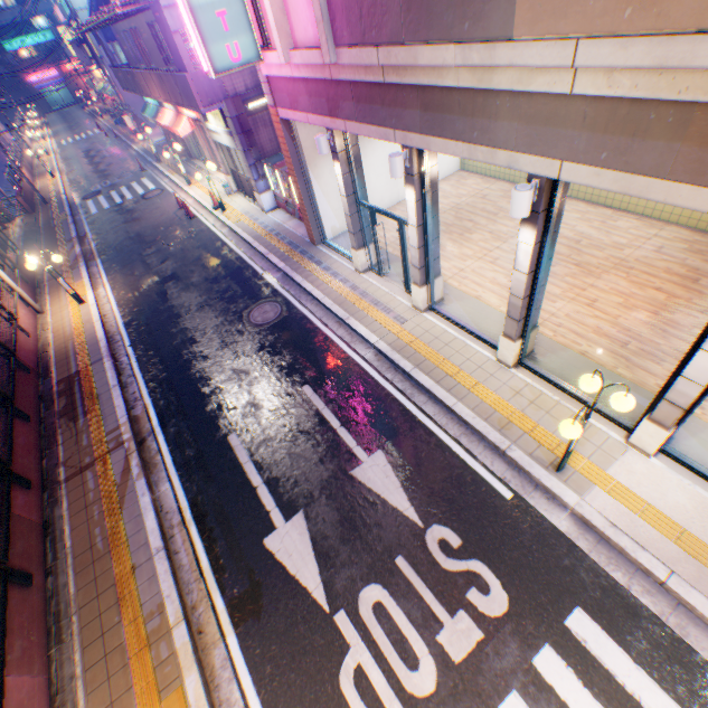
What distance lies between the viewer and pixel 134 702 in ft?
17.6

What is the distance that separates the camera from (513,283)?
22.1 ft

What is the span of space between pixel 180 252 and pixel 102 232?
7277 millimetres

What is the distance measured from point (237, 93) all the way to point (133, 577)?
15679 millimetres

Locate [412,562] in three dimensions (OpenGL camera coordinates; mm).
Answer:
(995, -3565, -6113)

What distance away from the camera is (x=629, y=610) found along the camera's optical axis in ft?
17.0

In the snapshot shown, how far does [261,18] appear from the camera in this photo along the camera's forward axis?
8.49m

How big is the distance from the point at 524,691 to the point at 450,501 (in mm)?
2634

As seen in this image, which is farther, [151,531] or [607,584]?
[151,531]

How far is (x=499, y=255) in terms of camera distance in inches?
437

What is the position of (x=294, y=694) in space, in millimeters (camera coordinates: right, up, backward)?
(-874, -5012, -5247)

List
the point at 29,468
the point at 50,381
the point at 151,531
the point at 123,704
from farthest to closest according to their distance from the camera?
the point at 50,381 → the point at 29,468 → the point at 151,531 → the point at 123,704

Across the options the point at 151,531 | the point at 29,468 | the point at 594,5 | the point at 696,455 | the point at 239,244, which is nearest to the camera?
the point at 594,5

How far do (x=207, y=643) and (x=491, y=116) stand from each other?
9.41 metres

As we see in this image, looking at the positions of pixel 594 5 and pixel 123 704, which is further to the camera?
pixel 123 704

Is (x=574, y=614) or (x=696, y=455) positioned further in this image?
(x=696, y=455)

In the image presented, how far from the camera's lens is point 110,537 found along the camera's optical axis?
7.22 m

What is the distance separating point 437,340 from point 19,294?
15054 mm

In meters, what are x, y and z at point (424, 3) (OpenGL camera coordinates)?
(0.98, 4.87, -5.00)

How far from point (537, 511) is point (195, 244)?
16.4 meters

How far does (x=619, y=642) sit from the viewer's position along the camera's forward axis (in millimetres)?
4974

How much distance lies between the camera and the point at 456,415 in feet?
25.4

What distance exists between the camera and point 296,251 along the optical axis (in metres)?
13.7
